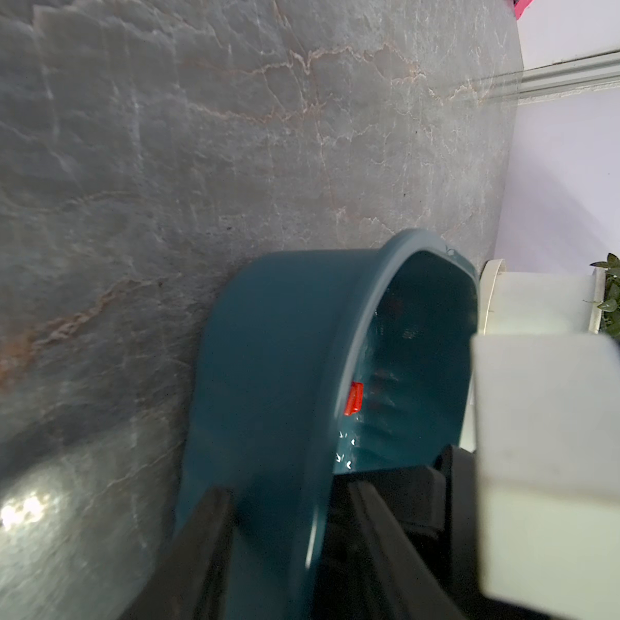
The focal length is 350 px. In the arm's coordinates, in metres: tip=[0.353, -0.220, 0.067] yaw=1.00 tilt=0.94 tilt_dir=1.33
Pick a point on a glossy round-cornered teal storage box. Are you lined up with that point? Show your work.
Glossy round-cornered teal storage box: at (322, 319)
Spot straight below the gripper: (211, 461)
Offset right in the image ≈ 0.013 m
Offset up in the image ≈ 0.046 m
Image right, in the arm's axes = (cos(yaw), sin(yaw)) = (cos(1.00), sin(1.00)) = (0.540, 0.841)
Image up, in the arm's axes = (-sin(yaw), cos(yaw)) = (-0.841, 0.540)
Move = offset right · image right + offset up · image up = 0.013 · (0.540, 0.841) + 0.046 · (-0.841, 0.540) = (-0.032, 0.036) m
New position = tip + move = (0.353, -0.220) + (-0.032, 0.036) = (0.321, -0.184) m
Distance to move = √((-0.032)² + 0.036²) = 0.048 m
Lined up (within 0.02 m)? 0.048 ≥ 0.02, so no
